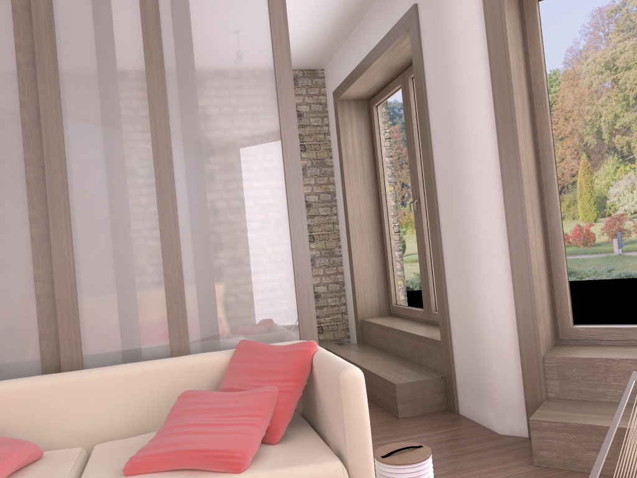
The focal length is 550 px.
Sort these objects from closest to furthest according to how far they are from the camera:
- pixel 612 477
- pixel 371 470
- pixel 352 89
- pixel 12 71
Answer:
1. pixel 371 470
2. pixel 612 477
3. pixel 12 71
4. pixel 352 89

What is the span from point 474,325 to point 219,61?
2.22 m

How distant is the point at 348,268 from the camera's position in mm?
5952

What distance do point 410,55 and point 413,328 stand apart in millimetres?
2292

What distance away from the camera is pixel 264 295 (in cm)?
304

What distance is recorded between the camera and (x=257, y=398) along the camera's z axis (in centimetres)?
230

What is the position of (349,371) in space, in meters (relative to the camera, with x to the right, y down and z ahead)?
(0.11, 0.50, 2.06)

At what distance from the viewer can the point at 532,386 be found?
3.19m

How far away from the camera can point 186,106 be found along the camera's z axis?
117 inches

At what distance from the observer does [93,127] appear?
2900 mm

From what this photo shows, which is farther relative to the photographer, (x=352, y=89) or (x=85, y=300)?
(x=352, y=89)

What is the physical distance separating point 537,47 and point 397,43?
1160 millimetres

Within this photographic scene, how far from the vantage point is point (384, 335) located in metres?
5.06

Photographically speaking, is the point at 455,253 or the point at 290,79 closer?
the point at 290,79

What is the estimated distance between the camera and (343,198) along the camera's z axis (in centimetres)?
581

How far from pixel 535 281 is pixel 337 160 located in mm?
3173

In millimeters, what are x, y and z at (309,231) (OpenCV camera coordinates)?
(-99, -78, 6038)

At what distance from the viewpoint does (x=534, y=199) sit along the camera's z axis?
11.0 feet

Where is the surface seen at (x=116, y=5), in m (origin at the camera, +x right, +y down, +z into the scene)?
(-1.09, -1.25, 2.96)

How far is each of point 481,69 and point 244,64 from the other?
142 centimetres

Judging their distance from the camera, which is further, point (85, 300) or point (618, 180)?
point (618, 180)

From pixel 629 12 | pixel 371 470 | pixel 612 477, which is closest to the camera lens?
pixel 371 470

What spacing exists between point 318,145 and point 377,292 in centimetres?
174
